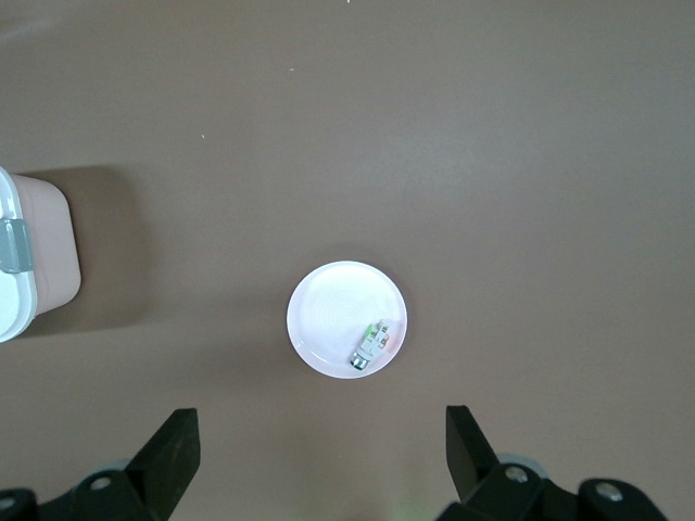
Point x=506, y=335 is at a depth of 65.7cm.
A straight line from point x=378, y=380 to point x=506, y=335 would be 21.3cm long.
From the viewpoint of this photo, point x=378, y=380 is 67.0cm away.
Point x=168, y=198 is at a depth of 64.6cm.
